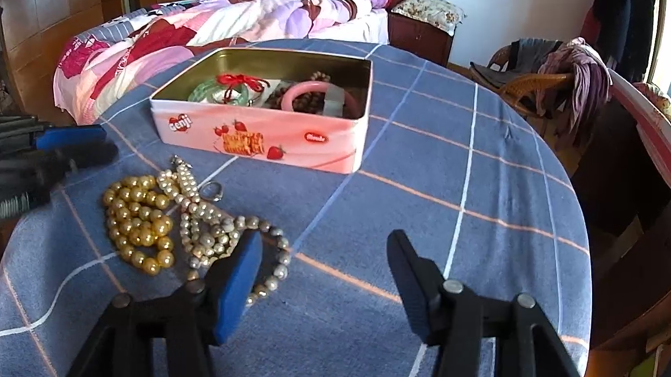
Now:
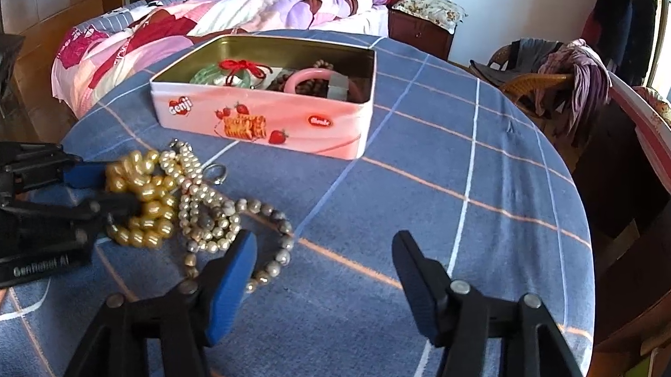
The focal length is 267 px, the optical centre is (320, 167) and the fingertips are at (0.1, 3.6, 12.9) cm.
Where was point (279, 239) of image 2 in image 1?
[276, 254]
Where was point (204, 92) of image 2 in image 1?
[203, 110]
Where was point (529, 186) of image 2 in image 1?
[527, 194]
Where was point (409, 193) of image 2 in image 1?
[405, 205]
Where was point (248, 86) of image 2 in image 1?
[246, 101]
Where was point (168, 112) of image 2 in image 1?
[168, 129]
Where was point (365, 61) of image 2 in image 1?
[362, 71]
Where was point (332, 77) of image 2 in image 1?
[329, 90]
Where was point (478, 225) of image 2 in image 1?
[473, 236]
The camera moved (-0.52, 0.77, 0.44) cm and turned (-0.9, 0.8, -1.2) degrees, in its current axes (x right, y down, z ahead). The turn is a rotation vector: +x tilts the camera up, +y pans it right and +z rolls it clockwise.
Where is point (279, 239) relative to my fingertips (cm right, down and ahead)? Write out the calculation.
Same point in image 1: (276, 254)
Lens distortion: too large to triangulate
Depth by eye ≈ 14.2 cm
Right of the camera ≈ -2.3 cm
Down from the camera ≈ 4.0 cm
From the fingertips = (right, down, depth) - fingertips = (-2.3, 4.0, 14.2) - (0.1, 3.6, 12.9) = (-2.4, 0.4, 1.3) cm
If I closed now, would that point be between the fingertips? maybe
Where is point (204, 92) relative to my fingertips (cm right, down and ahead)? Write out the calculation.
Same point in image 1: (203, 110)
Lens distortion: too large to triangulate
Depth by eye ≈ 18.5 cm
Right of the camera ≈ -8.9 cm
Down from the camera ≈ -5.7 cm
From the fingertips = (right, down, depth) - fingertips = (-8.9, -5.7, 18.5) - (0.1, 3.6, 12.9) = (-9.0, -9.3, 5.6) cm
If I closed now, would that point be between the fingertips? no
